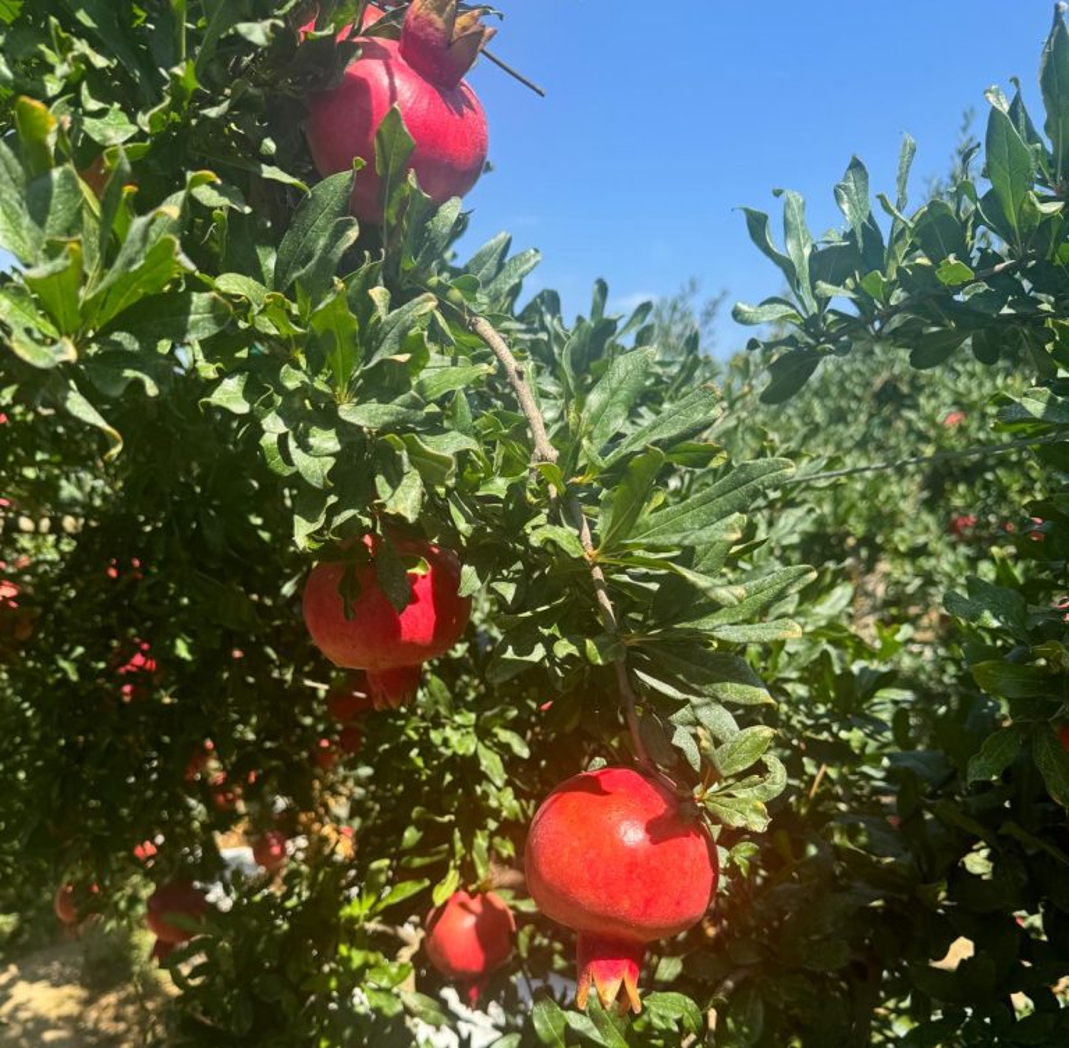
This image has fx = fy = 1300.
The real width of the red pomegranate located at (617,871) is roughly 8.5 cm.
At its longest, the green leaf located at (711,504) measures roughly 7.9 cm.
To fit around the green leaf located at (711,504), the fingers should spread 1.6 cm.
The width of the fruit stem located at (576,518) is 0.8 cm.
